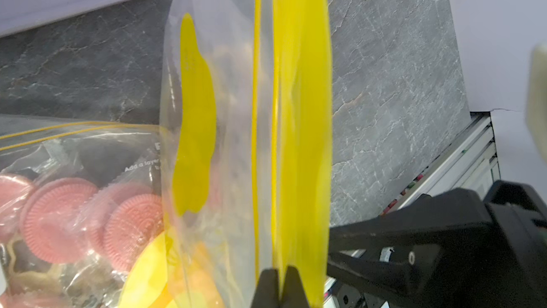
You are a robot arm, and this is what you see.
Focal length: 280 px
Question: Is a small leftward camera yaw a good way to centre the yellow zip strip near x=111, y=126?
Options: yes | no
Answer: yes

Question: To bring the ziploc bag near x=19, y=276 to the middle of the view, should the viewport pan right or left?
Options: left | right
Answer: left

